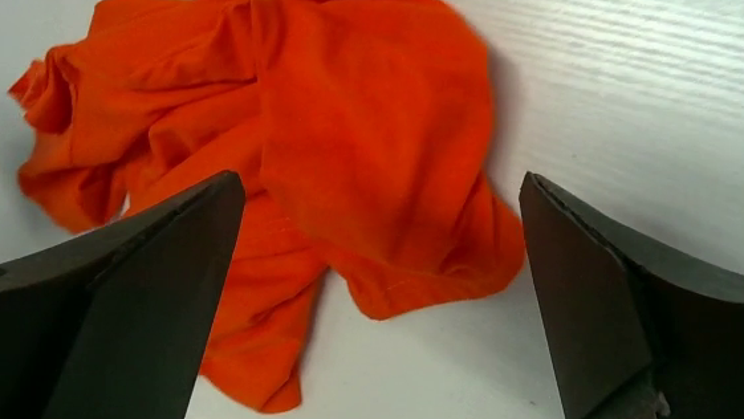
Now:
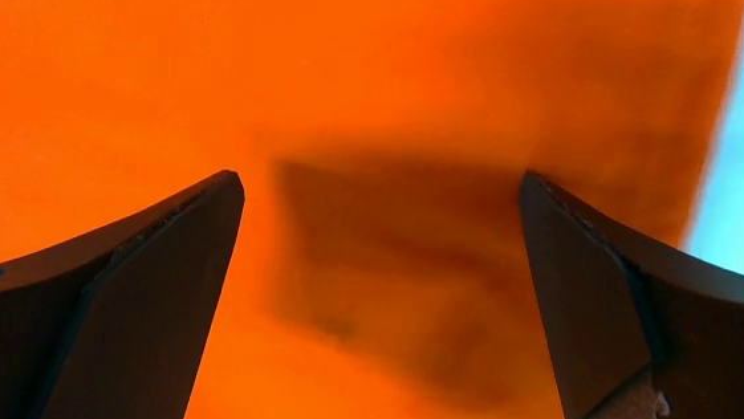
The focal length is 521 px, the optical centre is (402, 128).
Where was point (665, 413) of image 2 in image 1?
on the gripper
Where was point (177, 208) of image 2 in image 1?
on the gripper
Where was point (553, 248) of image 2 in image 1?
on the gripper
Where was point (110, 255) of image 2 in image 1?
on the gripper
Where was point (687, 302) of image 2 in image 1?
on the gripper
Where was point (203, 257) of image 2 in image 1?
on the gripper
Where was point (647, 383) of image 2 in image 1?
on the gripper
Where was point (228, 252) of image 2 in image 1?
on the gripper
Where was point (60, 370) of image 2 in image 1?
on the gripper
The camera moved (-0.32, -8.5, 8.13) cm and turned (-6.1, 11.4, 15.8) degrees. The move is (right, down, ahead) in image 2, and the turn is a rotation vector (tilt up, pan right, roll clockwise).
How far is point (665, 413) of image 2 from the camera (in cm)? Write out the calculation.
In image 1: it moves with the camera, so can't triangulate
Estimated depth ≈ 7.2 cm
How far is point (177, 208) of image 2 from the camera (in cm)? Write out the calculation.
In image 1: it moves with the camera, so can't triangulate
Estimated depth ≈ 11.1 cm
